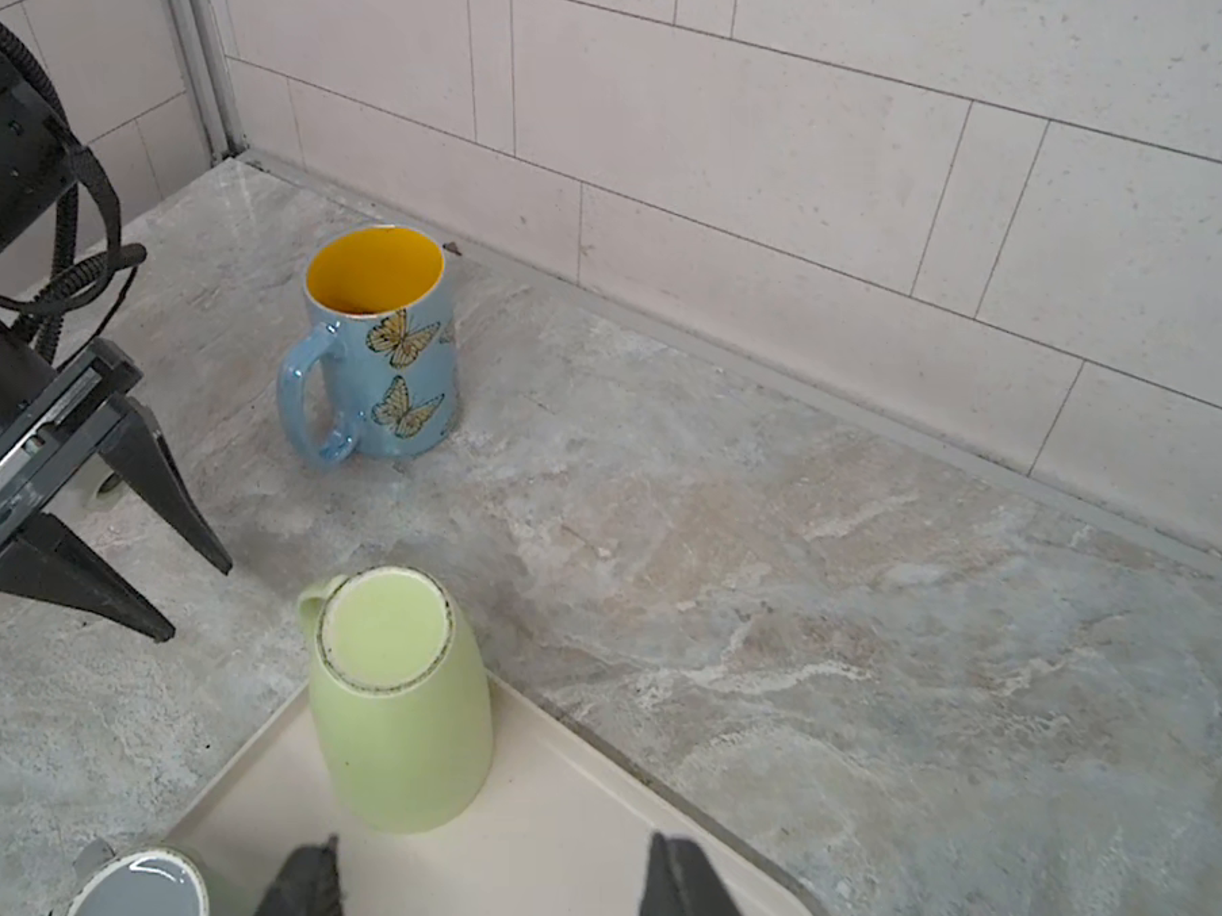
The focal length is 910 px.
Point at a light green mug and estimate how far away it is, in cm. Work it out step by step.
Location: (395, 659)
Endpoints: (373, 570), (427, 828)
Size in pixels = √((427 − 373)² + (828 − 570)²) = 264 px
True size ≈ 11.7 cm
Depth = focal length × true size ÷ size in pixels = 910 × 11.7 ÷ 264 = 40.3 cm
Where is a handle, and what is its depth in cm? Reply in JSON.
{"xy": [314, 349], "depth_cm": 52.1}
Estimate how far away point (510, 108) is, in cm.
67.3
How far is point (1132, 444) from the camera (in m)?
0.524
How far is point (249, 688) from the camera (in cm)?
48.1
